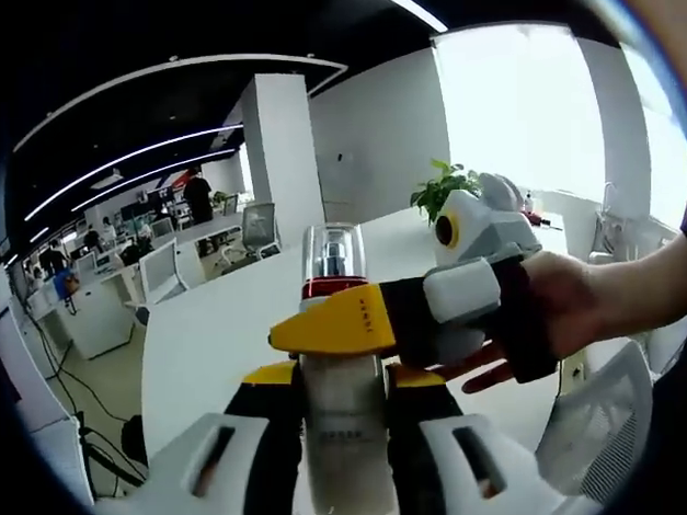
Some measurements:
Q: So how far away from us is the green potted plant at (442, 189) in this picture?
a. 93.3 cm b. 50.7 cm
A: a.
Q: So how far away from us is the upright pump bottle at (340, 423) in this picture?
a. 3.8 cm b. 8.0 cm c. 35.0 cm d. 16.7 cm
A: b.
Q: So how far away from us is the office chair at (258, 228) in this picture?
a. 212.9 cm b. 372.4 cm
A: a.
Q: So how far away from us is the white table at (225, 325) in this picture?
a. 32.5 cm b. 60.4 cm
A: b.
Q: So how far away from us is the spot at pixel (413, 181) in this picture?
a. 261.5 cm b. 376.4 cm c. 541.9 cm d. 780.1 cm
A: a.
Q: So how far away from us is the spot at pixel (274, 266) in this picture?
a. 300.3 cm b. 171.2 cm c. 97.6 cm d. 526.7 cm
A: c.
